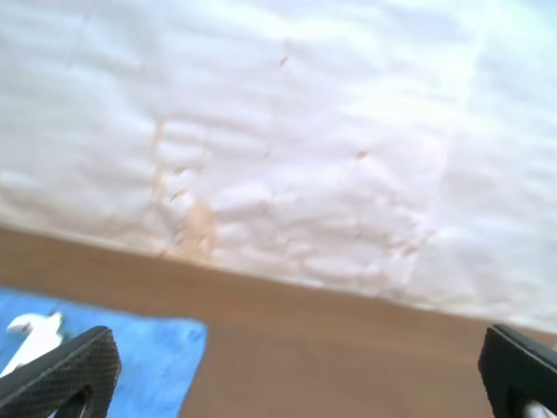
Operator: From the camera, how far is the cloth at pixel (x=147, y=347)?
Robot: 456 mm.
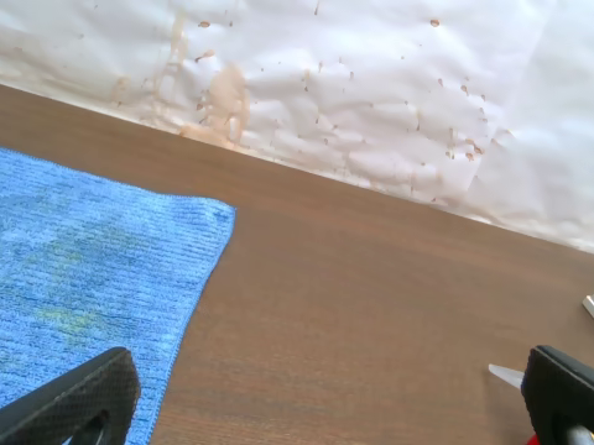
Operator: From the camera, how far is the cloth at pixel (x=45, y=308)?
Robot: 293 mm.
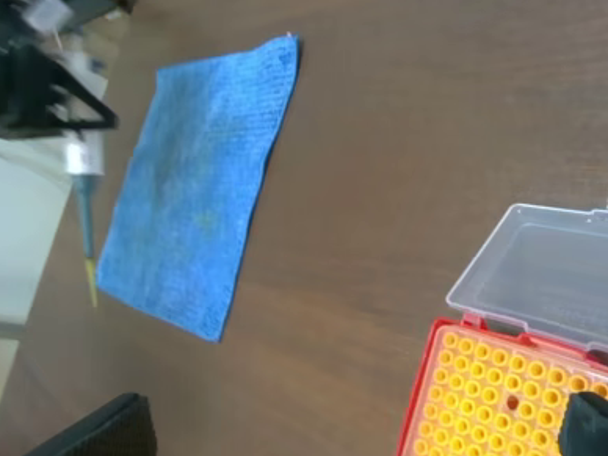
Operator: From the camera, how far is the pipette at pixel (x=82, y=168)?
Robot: 538 mm.
